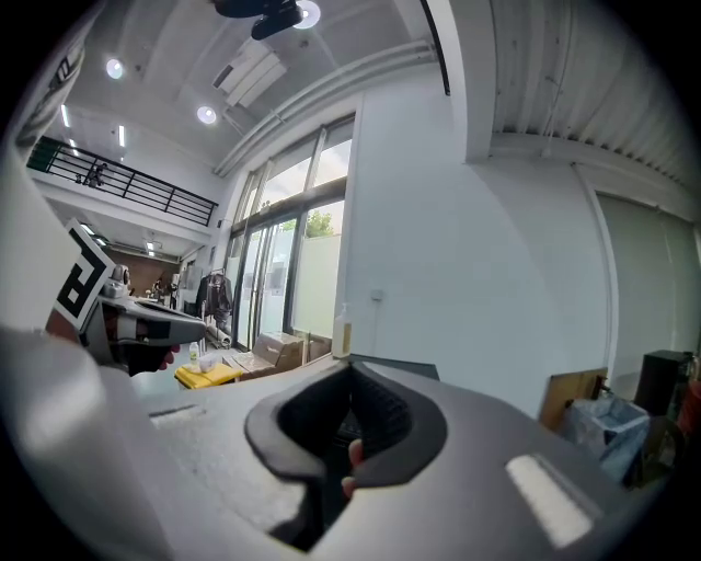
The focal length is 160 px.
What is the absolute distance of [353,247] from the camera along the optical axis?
1.433 meters

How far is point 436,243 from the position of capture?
109.8 centimetres

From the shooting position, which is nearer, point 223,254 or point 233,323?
point 233,323

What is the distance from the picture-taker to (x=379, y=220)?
1348 mm

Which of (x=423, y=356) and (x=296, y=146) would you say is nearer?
(x=423, y=356)

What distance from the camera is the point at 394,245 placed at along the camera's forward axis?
49.16 inches

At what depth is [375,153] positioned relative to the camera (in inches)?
58.92

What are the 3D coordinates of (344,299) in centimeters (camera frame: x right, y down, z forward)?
(-5.5, 17.6, 137.5)

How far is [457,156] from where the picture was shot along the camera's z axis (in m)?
1.082

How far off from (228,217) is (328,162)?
118.61 inches

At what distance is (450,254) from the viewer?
1.039m

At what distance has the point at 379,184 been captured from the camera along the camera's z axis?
1.406 metres

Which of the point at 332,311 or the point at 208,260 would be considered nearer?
the point at 332,311

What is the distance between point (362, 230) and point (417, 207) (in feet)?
1.659

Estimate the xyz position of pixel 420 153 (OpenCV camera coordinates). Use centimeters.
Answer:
(63.8, -115.6, 125.1)

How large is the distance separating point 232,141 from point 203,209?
2.279 meters

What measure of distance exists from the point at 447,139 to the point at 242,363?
2811mm
